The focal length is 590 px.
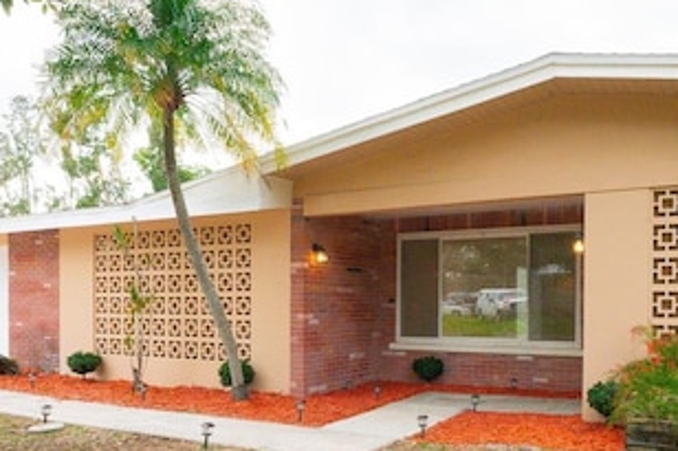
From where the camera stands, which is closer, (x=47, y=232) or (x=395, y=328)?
(x=395, y=328)

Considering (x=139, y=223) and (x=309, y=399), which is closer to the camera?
(x=309, y=399)

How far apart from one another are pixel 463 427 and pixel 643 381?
223 cm

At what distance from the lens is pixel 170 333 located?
35.1 ft

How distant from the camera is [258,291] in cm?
972

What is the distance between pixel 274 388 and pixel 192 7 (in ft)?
17.8

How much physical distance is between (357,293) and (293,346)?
1.70 meters

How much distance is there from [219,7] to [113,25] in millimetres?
1281

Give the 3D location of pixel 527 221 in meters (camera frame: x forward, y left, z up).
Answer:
(9.59, -3.19, 0.06)

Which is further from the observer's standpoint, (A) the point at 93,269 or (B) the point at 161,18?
(A) the point at 93,269

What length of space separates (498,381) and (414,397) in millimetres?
1559

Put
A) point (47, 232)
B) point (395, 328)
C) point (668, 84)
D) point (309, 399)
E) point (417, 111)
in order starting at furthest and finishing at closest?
1. point (47, 232)
2. point (395, 328)
3. point (309, 399)
4. point (417, 111)
5. point (668, 84)

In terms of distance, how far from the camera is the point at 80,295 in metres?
12.0

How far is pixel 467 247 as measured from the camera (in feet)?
33.6

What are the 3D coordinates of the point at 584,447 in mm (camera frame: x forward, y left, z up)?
(5595, -2586, -2341)

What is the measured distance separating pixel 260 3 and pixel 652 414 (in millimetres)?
6930

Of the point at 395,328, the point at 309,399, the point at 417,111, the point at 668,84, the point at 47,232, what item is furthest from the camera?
the point at 47,232

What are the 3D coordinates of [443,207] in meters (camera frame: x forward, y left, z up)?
(8.17, -1.49, 0.22)

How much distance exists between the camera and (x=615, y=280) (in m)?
6.54

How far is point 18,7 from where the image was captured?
358cm

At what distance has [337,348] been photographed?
966cm

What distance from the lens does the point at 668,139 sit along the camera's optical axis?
21.0 feet

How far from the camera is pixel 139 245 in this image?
11.3m
